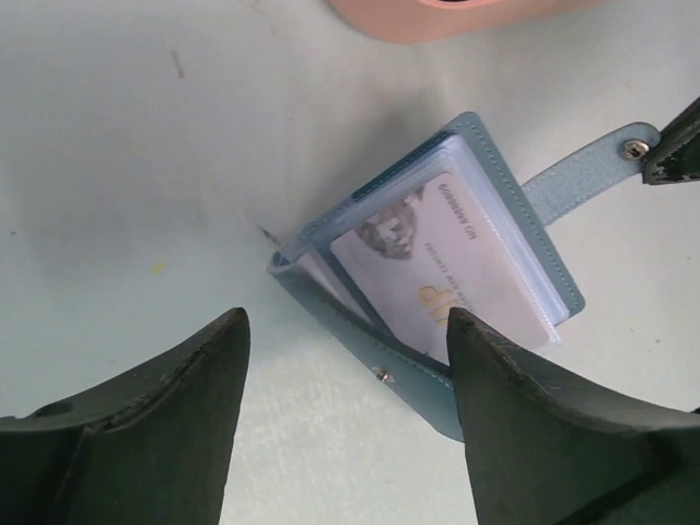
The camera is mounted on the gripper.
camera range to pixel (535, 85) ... 241 millimeters
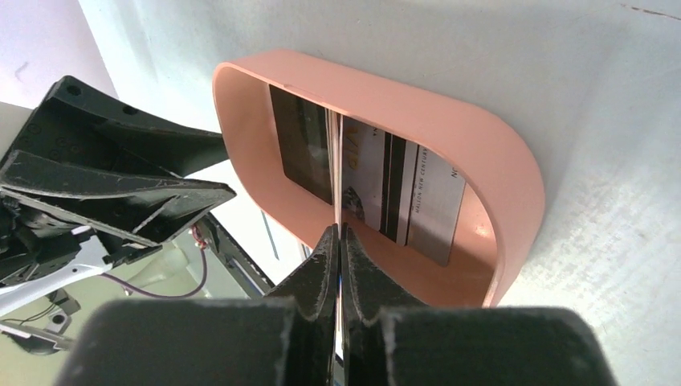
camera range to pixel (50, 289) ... 466 millimeters
